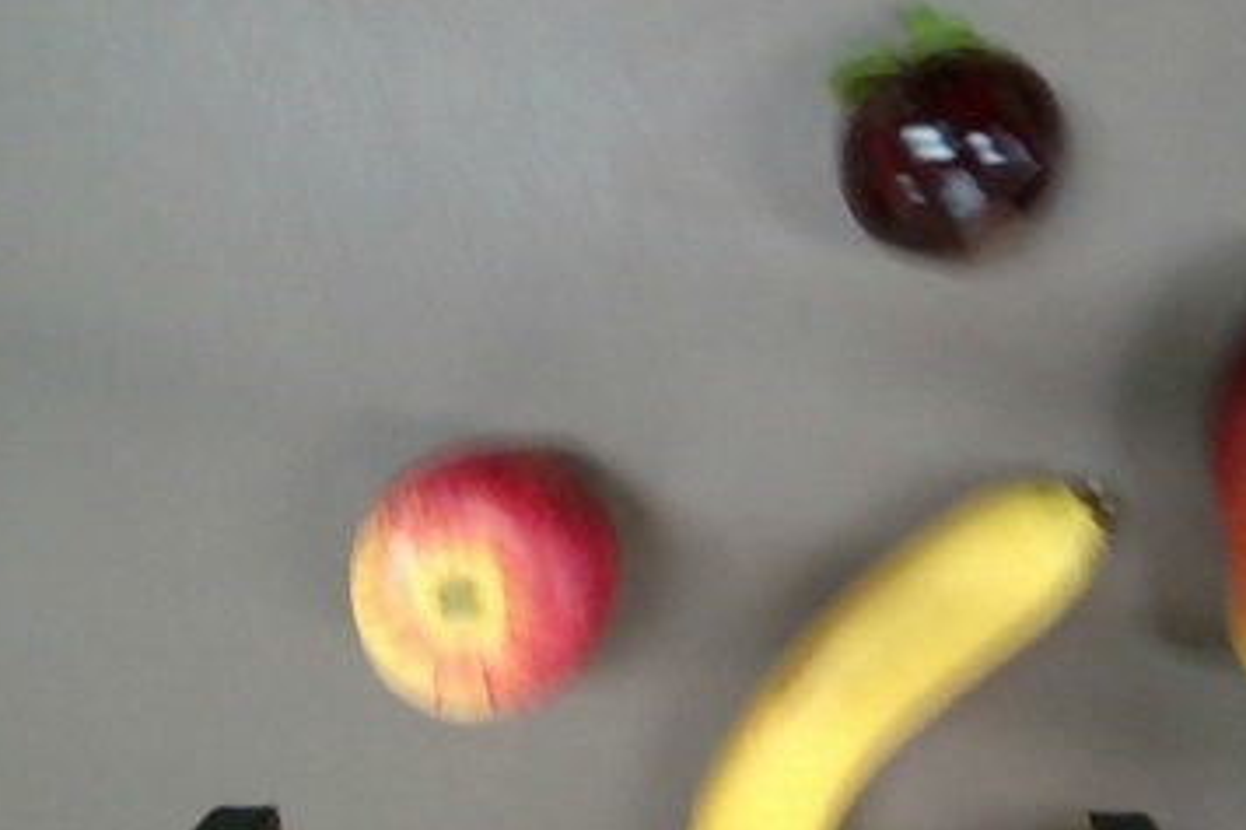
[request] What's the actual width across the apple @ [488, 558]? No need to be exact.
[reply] 70 millimetres
